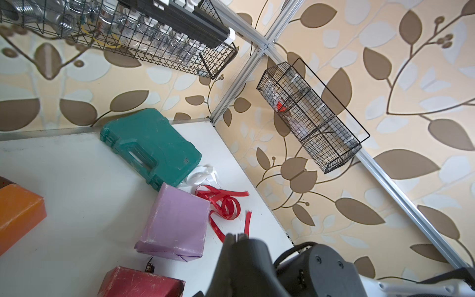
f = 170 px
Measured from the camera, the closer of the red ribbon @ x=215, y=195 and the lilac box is the lilac box.
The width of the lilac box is 137 millimeters.
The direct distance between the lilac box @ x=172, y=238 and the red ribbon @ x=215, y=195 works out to 214 millimeters.
